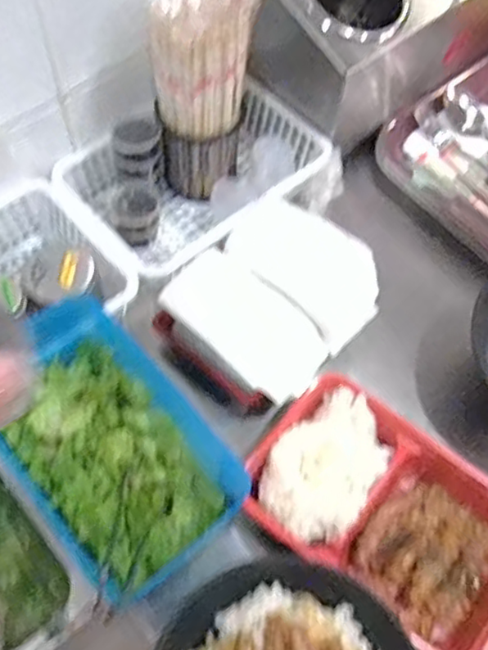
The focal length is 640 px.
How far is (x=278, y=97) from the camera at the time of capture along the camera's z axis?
689mm

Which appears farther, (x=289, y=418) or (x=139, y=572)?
(x=289, y=418)

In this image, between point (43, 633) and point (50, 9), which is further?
point (50, 9)

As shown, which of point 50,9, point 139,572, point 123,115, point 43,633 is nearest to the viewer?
point 43,633

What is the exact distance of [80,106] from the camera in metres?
0.606

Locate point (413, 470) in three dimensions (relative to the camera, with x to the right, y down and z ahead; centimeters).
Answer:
(13.9, 12.0, 53.2)

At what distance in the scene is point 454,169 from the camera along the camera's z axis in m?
0.703

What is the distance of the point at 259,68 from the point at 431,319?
12.63 inches

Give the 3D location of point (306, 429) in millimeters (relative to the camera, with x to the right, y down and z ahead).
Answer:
(52, 87, 533)

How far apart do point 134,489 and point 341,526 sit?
16.6cm

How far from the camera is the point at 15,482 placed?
0.479 meters

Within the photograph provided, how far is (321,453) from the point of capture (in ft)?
1.714

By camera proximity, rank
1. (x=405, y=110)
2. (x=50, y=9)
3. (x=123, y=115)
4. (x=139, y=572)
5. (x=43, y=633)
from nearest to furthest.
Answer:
(x=43, y=633) < (x=139, y=572) < (x=50, y=9) < (x=123, y=115) < (x=405, y=110)

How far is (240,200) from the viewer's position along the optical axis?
0.674 meters

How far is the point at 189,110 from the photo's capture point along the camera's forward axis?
57.8cm

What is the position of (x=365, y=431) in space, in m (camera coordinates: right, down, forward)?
(0.101, 0.089, 0.536)

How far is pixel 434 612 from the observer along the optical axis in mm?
491

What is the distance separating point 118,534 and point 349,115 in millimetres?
462

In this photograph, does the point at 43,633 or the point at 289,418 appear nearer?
the point at 43,633

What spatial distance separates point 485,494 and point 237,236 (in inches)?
11.85

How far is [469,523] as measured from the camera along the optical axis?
0.531m

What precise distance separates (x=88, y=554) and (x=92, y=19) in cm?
43.6

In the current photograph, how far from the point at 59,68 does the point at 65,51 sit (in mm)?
16
